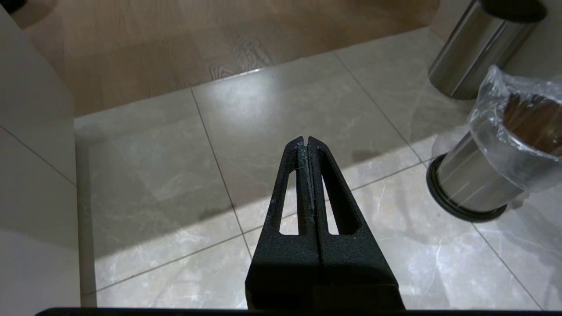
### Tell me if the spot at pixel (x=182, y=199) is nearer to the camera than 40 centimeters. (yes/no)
no

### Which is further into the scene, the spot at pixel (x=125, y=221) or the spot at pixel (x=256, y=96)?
the spot at pixel (x=256, y=96)

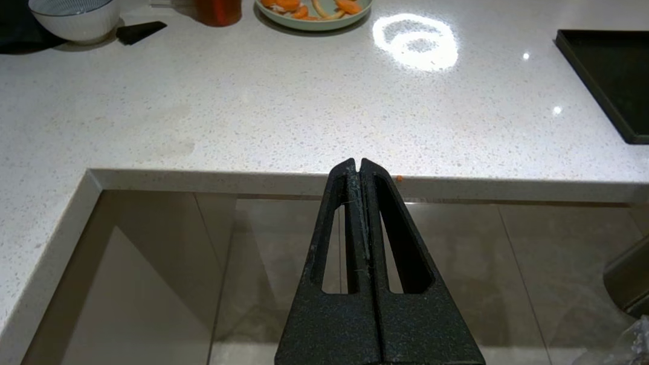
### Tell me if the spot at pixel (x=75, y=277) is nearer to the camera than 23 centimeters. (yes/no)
no

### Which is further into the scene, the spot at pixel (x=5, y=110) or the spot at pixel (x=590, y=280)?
the spot at pixel (x=590, y=280)

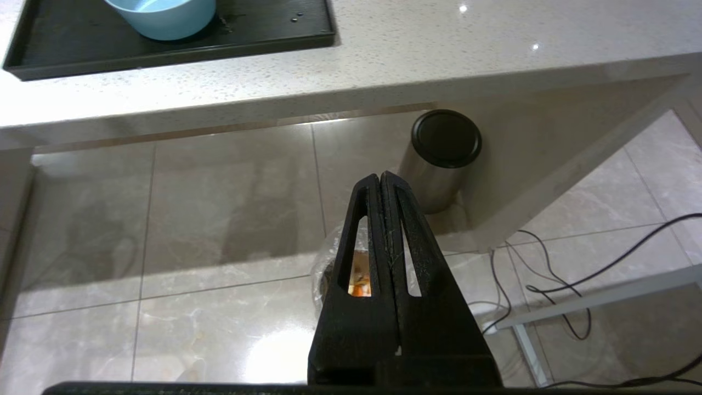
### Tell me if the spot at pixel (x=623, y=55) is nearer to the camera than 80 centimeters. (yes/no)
yes

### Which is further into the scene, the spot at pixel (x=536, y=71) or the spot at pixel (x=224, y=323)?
the spot at pixel (x=224, y=323)

